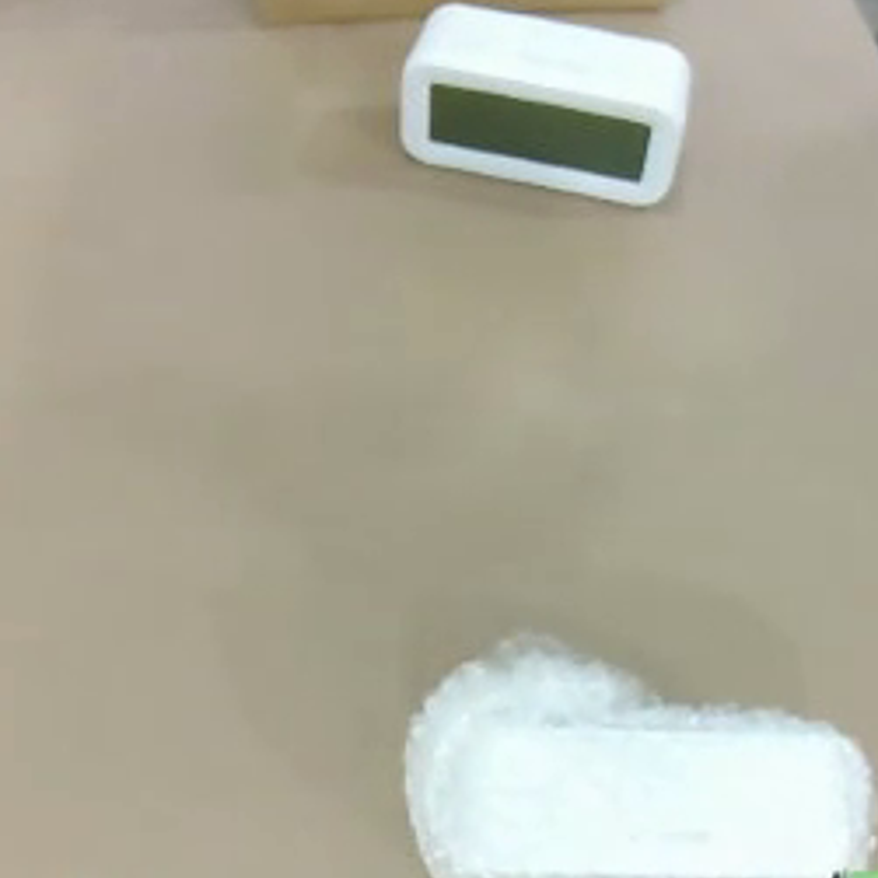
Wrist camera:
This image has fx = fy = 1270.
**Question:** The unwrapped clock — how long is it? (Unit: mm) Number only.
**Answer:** 135

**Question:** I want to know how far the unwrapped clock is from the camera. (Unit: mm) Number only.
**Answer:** 574

